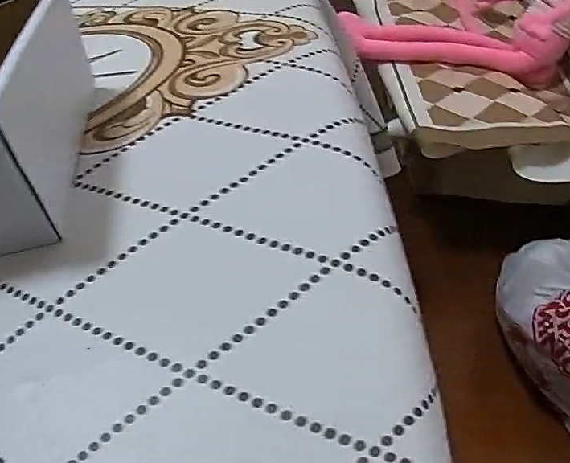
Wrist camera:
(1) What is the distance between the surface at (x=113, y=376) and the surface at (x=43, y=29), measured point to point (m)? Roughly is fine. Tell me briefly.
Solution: As the crow flies, the surface at (x=113, y=376) to the surface at (x=43, y=29) is 0.15 m.
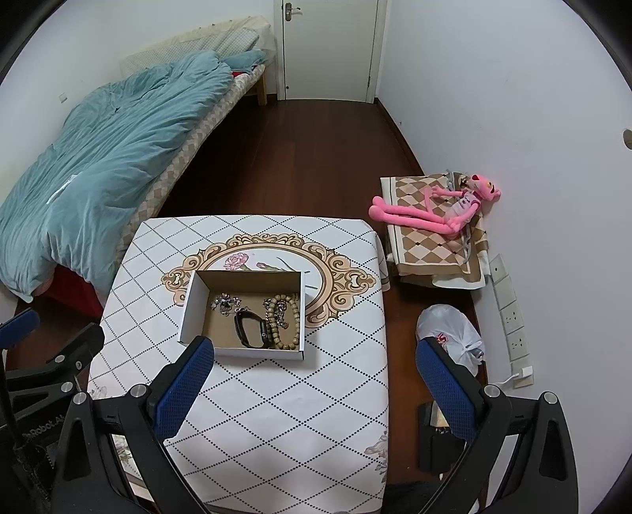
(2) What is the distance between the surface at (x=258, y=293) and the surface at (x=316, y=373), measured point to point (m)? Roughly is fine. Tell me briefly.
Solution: As the crow flies, the surface at (x=258, y=293) to the surface at (x=316, y=373) is 0.17 m.
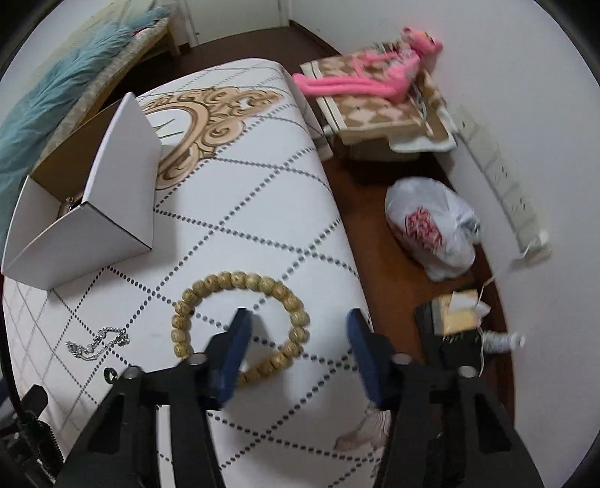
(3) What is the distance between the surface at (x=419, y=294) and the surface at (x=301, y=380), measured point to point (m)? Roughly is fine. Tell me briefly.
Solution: As the crow flies, the surface at (x=419, y=294) to the surface at (x=301, y=380) is 0.55 m.
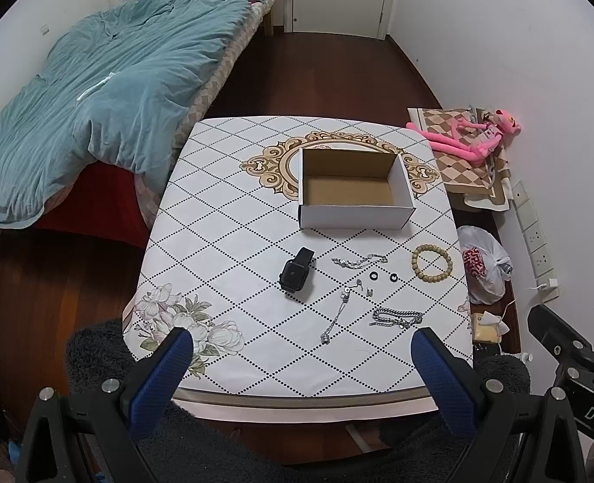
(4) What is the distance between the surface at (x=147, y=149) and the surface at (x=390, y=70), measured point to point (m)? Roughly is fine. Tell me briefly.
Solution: As the crow flies, the surface at (x=147, y=149) to the surface at (x=390, y=70) is 1.86 m.
